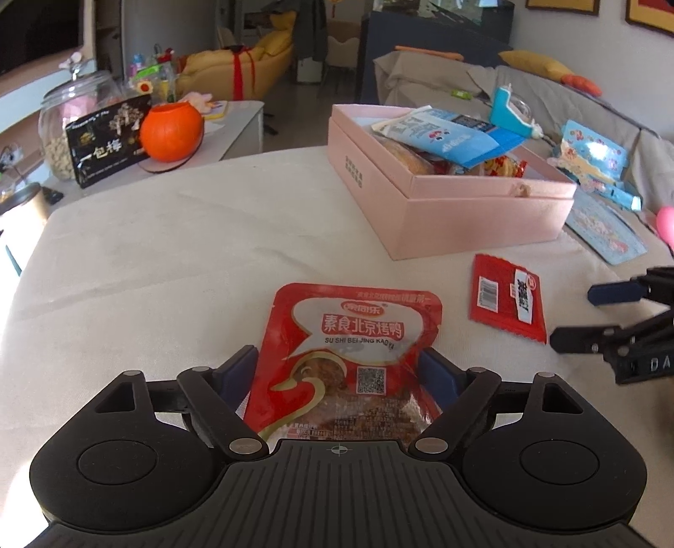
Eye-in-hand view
**Question:** I want to know how far the surface at (152, 242) is from the camera. Answer in cm.
**Answer:** 22.4

**Question:** I want to know how far the duck pouch at (354, 350) is from the camera. Answer in cm.
**Answer:** 14.4

**Question:** Measure the straight-line distance from the surface at (486, 509) to the duck pouch at (354, 350). Answer in cm.
**Answer:** 10.6

